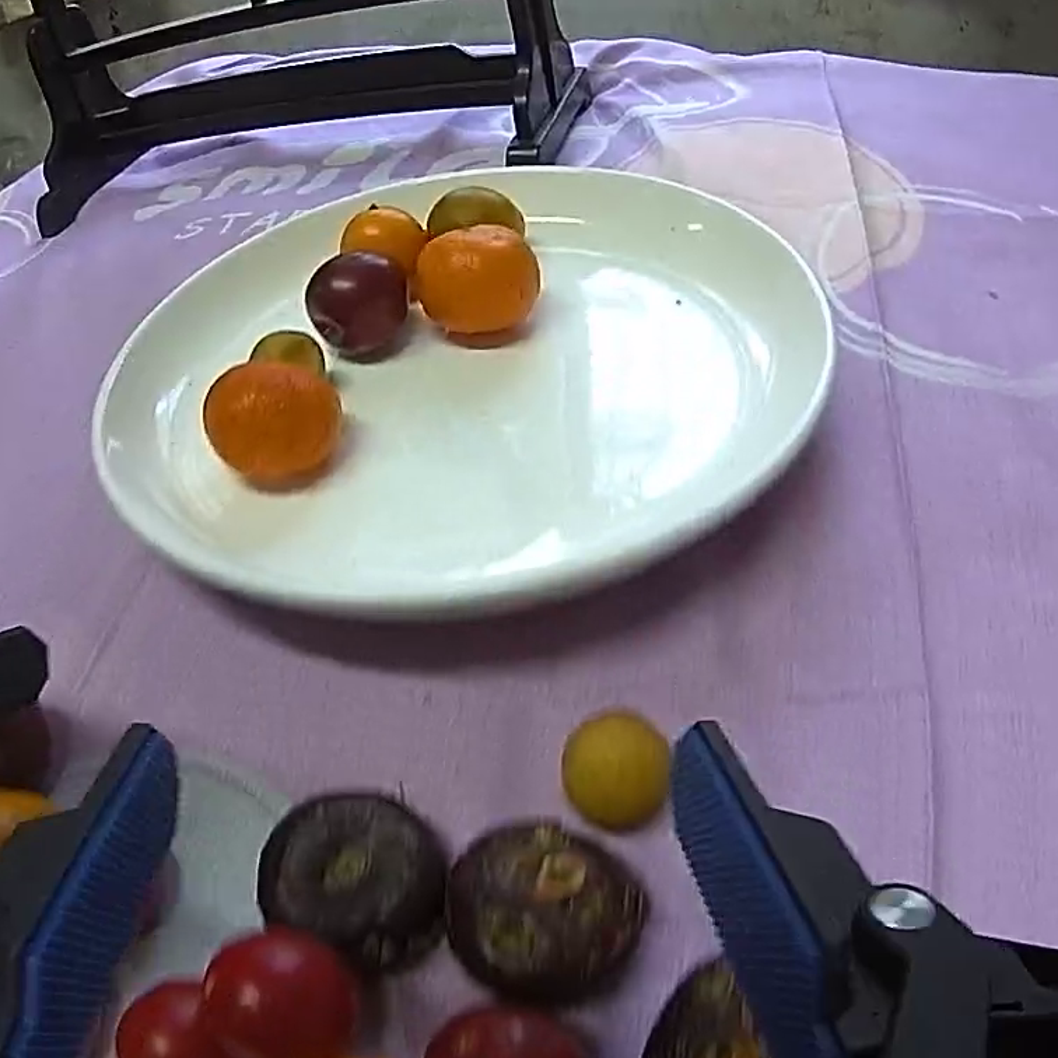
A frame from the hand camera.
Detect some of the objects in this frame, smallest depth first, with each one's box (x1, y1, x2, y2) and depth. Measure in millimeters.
small yellow fruit: [561, 710, 672, 831], 179 mm
orange tangerine: [203, 361, 341, 488], 264 mm
white oval plate: [92, 168, 835, 619], 295 mm
orange tangerine: [414, 224, 542, 336], 298 mm
small yellow fruit: [249, 330, 327, 376], 301 mm
small yellow fruit: [427, 186, 525, 238], 341 mm

